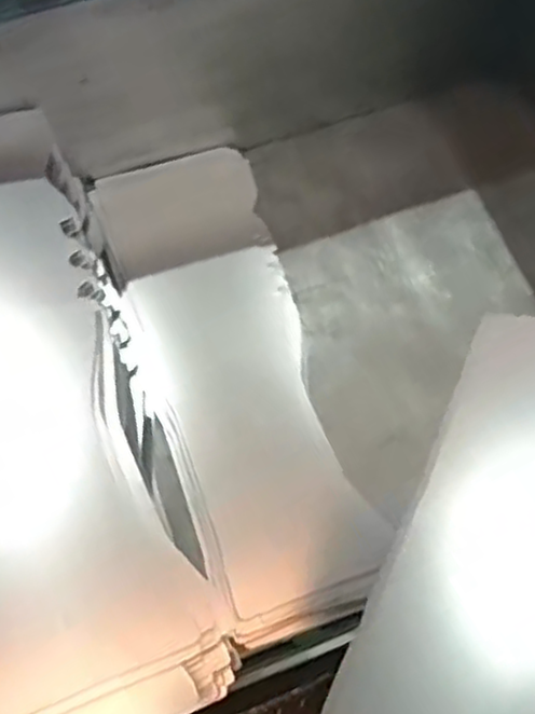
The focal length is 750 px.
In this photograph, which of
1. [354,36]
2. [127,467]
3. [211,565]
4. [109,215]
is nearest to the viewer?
[127,467]

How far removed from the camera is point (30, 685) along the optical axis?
0.642 metres

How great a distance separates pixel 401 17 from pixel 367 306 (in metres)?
0.433

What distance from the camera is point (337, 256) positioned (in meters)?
1.001

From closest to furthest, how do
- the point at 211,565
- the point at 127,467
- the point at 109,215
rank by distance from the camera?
1. the point at 127,467
2. the point at 211,565
3. the point at 109,215

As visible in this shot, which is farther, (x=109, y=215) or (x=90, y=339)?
(x=109, y=215)

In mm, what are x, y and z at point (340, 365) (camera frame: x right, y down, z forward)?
(91, 9, 939)

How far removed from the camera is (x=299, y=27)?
3.619 ft

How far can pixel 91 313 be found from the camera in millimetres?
765

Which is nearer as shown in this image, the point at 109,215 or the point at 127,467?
the point at 127,467

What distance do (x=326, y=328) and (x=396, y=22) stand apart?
471 millimetres

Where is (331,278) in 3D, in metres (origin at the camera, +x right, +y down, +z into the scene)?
(0.084, -0.103, 0.980)

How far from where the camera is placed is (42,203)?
784 mm

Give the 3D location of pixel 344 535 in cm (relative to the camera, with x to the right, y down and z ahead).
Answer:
(8.8, 20.3, 86.7)

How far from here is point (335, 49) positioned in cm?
111.8

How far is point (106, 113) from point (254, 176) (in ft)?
0.695

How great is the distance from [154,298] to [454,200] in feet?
1.405

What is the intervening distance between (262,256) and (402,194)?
0.703 feet

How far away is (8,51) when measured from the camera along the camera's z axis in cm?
81.2

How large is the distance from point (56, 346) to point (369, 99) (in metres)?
0.687

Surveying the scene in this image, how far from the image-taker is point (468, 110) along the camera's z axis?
111.4cm

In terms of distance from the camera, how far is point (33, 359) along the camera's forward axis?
0.748m

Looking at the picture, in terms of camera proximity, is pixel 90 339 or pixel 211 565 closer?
pixel 90 339
